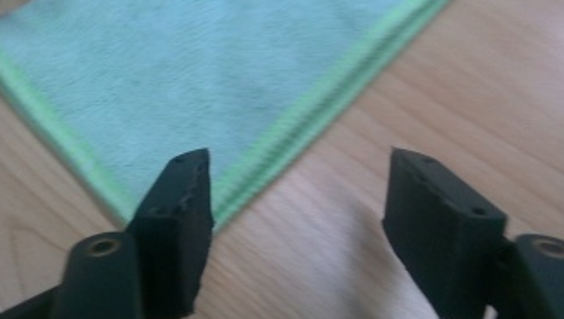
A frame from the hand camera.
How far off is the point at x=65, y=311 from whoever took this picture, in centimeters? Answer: 5.1cm
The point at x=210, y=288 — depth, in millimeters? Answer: 110mm
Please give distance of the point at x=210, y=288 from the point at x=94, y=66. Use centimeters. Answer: 9.9cm
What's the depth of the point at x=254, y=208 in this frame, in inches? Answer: 4.8in
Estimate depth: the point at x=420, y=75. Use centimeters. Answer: 14.6cm
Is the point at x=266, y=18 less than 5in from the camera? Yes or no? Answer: no
